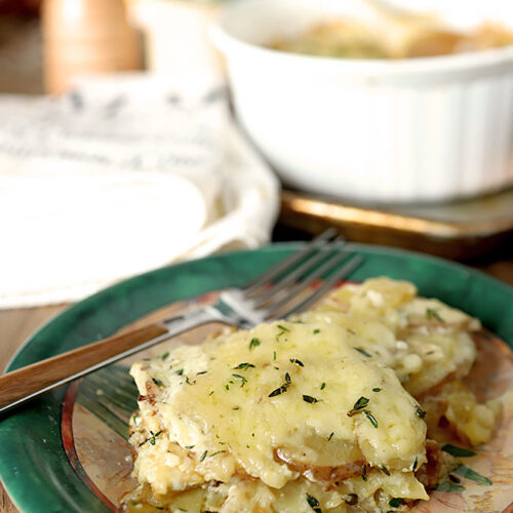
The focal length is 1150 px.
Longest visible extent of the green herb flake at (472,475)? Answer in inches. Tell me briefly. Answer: Around 0.5 inches, longest side.
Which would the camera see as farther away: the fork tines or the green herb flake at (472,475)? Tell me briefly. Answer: I think the fork tines.
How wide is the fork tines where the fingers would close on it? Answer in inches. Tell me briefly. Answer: About 0.9 inches, judging by the image.
